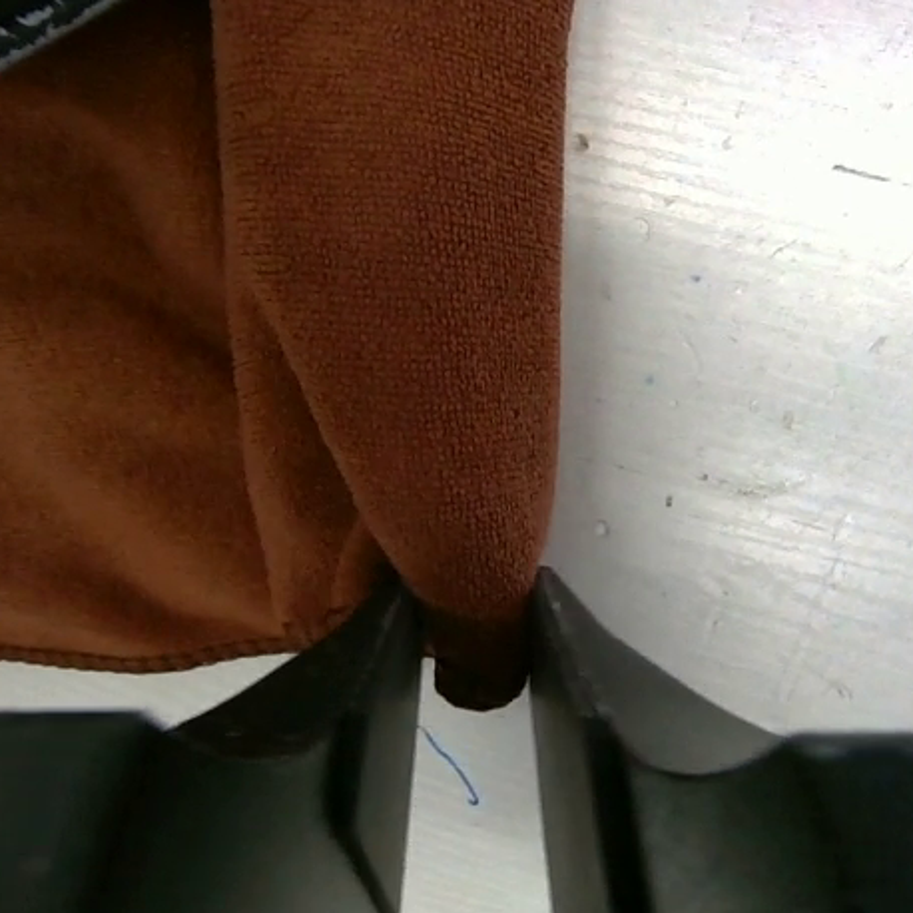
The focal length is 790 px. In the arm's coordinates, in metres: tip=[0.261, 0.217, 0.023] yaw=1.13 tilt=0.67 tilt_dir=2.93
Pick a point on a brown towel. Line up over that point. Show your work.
Brown towel: at (192, 304)
Going straight down, the gripper lands at: (473, 585)
Offset right in the picture ~ -0.060 m
Offset up in the picture ~ 0.051 m
Picture right, in the arm's axes = (cos(yaw), sin(yaw)) = (cos(1.13), sin(1.13)) = (0.427, 0.904)
Picture up, in the arm's axes = (-sin(yaw), cos(yaw)) = (-0.904, 0.427)
Move = offset right * picture right + offset up * picture up = -0.060 * (0.427, 0.904) + 0.051 * (-0.904, 0.427) = (-0.072, -0.032) m
New position = tip + move = (0.261, 0.217) + (-0.072, -0.032) = (0.189, 0.185) m
Distance to move = sqrt((-0.072)**2 + (-0.032)**2) = 0.079 m
Lined up already (within 0.02 m)? 0.079 >= 0.02, so no
